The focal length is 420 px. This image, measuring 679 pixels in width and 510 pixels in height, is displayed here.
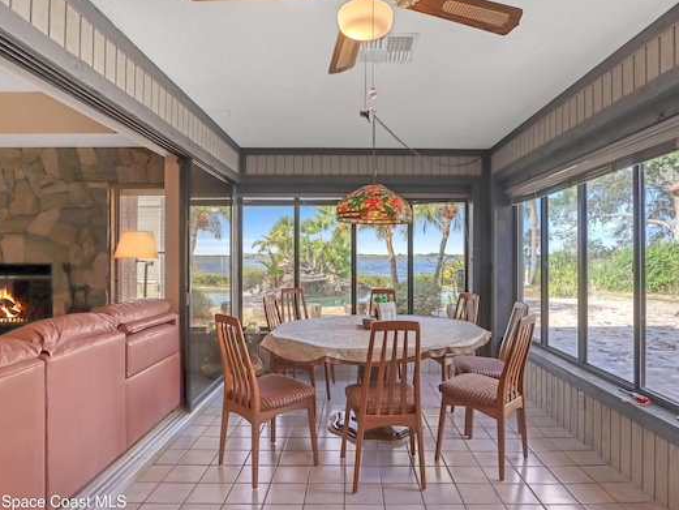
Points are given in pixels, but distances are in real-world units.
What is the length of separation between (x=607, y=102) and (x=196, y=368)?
145 inches

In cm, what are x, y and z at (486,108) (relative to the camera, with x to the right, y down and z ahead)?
(125, -124, 344)

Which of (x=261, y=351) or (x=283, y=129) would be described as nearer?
(x=283, y=129)

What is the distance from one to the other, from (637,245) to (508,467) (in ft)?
5.38

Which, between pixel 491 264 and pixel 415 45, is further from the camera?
pixel 491 264

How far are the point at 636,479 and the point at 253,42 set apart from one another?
3.37 metres

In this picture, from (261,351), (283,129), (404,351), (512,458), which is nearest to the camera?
(404,351)

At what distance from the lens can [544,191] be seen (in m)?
3.76

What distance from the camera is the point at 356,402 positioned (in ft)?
8.46

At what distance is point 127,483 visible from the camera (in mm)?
2485

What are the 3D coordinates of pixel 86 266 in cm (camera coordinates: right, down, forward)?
(-274, 12, 475)

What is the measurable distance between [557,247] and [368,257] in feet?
7.14

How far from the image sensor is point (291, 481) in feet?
8.24

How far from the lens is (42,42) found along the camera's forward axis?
1.81 meters

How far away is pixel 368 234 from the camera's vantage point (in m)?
5.08

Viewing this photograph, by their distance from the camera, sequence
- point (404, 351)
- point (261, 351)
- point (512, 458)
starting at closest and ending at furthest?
point (404, 351), point (512, 458), point (261, 351)

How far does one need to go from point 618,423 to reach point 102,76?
3582 millimetres

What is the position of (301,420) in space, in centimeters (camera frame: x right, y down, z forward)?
(-30, 136, 349)

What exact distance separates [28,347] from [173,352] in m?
1.51

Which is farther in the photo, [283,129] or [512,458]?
[283,129]

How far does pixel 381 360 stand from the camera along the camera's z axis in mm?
2311

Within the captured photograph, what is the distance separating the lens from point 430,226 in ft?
16.6

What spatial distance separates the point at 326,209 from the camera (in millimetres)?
5150
